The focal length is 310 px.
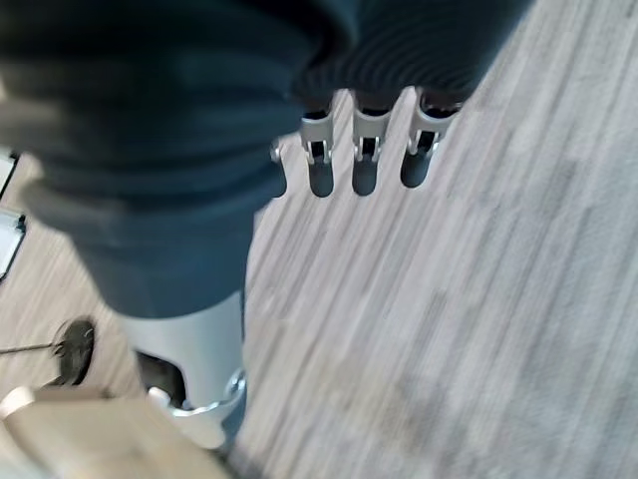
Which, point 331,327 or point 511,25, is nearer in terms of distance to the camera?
point 511,25

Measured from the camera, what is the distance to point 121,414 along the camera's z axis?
83.7 centimetres

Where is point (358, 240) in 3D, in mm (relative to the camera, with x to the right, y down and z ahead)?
(142, -38, 847)

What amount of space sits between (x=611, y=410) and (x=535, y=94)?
599 millimetres

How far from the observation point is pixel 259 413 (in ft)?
3.00

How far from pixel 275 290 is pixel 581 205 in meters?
0.77

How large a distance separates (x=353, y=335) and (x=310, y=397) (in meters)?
0.20

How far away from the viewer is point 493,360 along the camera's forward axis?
1.900 ft

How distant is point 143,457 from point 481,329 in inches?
31.39

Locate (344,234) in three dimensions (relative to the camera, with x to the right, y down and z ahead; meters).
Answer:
(0.109, -0.060, 0.883)

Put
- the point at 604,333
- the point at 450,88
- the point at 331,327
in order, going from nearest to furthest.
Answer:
the point at 450,88 < the point at 604,333 < the point at 331,327

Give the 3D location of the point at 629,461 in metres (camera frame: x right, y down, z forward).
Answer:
(0.460, 0.293, 0.433)

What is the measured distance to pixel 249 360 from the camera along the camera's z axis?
39.36 inches

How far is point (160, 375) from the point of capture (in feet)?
0.26

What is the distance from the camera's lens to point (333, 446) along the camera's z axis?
2.424ft

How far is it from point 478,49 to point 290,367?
2.932 feet

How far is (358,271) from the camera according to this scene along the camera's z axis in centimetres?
82.1

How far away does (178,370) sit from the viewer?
0.08m

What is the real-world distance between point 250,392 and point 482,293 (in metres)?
0.71

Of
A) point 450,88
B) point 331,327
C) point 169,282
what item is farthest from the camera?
point 331,327

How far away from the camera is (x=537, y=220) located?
0.60 m

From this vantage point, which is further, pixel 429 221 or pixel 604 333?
pixel 429 221

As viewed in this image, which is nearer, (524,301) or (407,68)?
(407,68)
